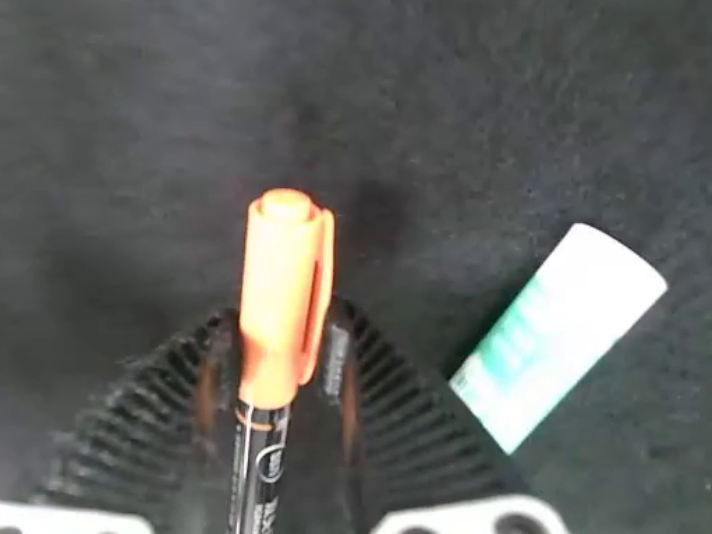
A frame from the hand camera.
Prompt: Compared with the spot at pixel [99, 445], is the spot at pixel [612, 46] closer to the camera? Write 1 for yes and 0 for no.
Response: 0

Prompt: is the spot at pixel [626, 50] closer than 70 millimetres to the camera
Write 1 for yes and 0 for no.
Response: 0

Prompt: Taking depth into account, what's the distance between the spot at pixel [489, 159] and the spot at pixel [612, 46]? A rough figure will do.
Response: roughly 29 millimetres

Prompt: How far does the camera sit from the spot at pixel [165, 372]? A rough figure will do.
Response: roughly 107 millimetres

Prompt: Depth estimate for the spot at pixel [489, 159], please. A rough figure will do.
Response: roughly 128 millimetres

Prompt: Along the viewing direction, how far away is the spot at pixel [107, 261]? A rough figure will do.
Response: roughly 144 millimetres

